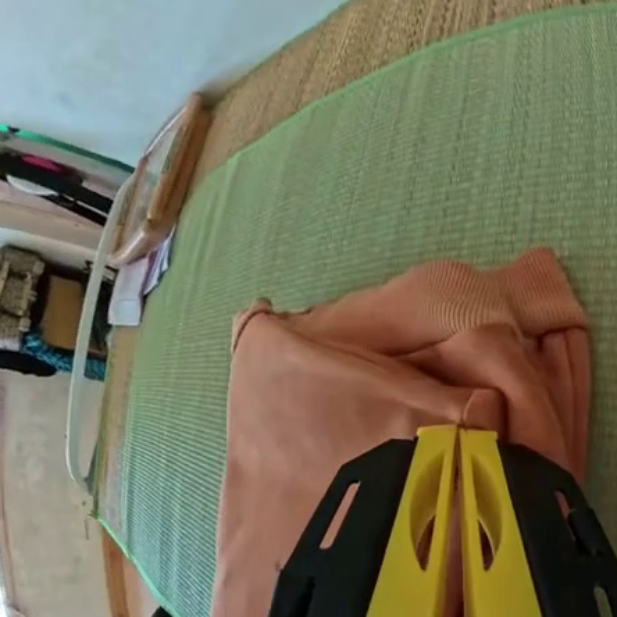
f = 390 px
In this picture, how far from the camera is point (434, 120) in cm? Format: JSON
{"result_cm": 32.0}

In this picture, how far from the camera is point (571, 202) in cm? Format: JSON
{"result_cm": 19.9}

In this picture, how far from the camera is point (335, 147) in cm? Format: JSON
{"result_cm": 42.0}

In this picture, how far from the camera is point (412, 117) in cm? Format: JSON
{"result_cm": 34.3}

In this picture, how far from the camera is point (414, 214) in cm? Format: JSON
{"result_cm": 29.8}

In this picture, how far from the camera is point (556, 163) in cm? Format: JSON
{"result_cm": 21.6}

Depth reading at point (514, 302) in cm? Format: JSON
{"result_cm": 18.0}

